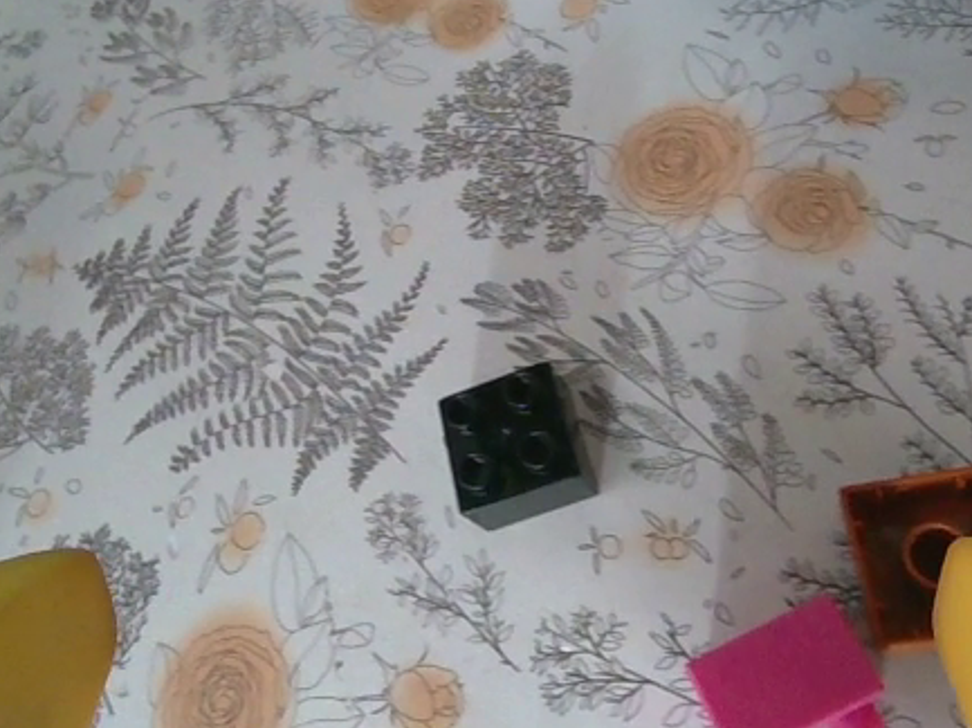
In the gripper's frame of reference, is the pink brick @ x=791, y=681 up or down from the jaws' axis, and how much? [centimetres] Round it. down 7
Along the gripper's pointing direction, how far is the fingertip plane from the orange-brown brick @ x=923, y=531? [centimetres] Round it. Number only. 7
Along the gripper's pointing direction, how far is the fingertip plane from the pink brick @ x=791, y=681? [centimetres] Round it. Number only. 4
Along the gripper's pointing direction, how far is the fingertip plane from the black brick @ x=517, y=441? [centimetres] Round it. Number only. 10
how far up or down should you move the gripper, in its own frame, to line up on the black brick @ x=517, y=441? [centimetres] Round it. down 6
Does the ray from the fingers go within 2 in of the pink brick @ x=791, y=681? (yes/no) no
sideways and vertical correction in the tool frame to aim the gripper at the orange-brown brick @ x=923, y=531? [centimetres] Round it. right 8, then down 5
